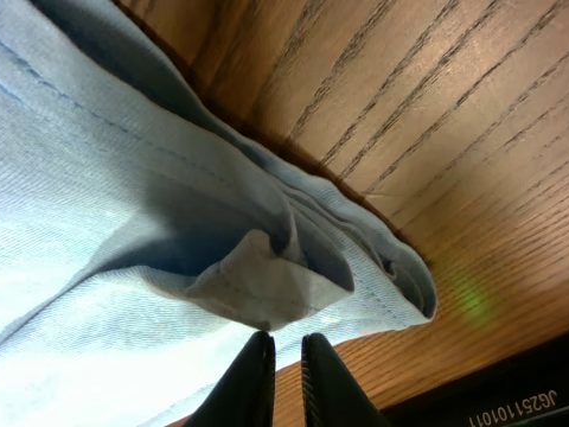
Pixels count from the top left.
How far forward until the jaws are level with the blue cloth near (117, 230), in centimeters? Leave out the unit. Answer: 2.8
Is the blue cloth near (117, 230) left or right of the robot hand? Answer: left
